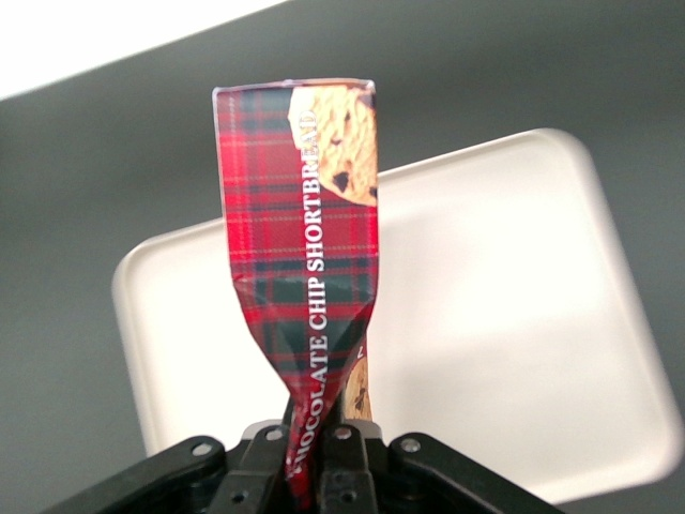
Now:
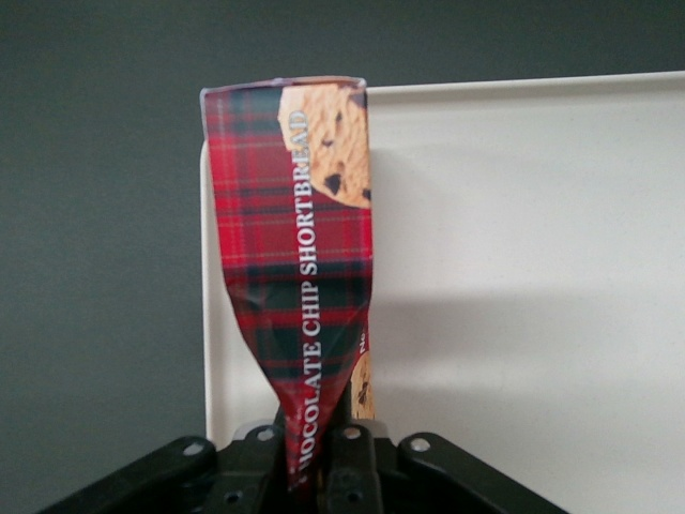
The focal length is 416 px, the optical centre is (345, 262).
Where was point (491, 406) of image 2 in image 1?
hidden
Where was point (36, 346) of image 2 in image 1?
[22, 456]
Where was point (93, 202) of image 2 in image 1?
[42, 353]
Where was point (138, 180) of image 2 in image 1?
[67, 330]
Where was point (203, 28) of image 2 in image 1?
[85, 229]
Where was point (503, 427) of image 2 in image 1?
hidden
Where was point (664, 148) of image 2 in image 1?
hidden
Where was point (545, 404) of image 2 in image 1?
hidden
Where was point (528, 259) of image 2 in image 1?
hidden
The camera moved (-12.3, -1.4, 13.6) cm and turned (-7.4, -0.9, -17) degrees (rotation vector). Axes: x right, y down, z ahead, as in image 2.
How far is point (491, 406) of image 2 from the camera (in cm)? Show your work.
Same point in image 1: hidden, so can't triangulate
Depth by eye ≈ 20.7 cm
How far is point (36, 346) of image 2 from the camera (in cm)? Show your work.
Same point in image 1: (22, 456)
Lens distortion: small
With the camera's turn undone = (22, 456) rotated by (7.4, 0.9, 17) degrees = (11, 298)
Disparity in y = 298 - 346 = -48 px
Pixels from centre = 298 - 262 = 36 px
Depth = (focal length · move down - pixels from centre · move ahead) / disparity = (416 · (-1.4) - 36 · 13.6) / (-48) = (-582.4 - 489.6) / (-48) = -1072 / (-48) = 22.3 cm
